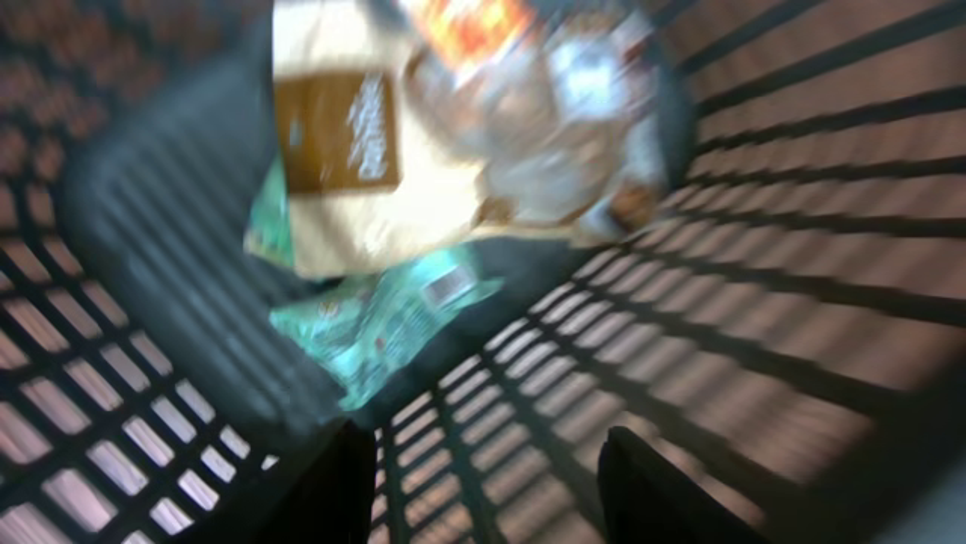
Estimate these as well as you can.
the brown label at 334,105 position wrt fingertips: left by 8.0 cm, up by 3.8 cm and forward by 20.2 cm
